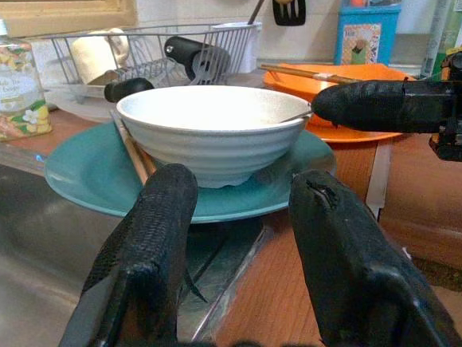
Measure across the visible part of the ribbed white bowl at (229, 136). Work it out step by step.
Physical span ≈ 12.1 cm
Edges: (133, 136), (297, 136)
Apparent span = 297 − 133 = 164 px
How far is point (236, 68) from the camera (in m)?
0.68
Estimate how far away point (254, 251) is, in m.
0.22
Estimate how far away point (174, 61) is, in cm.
69.1
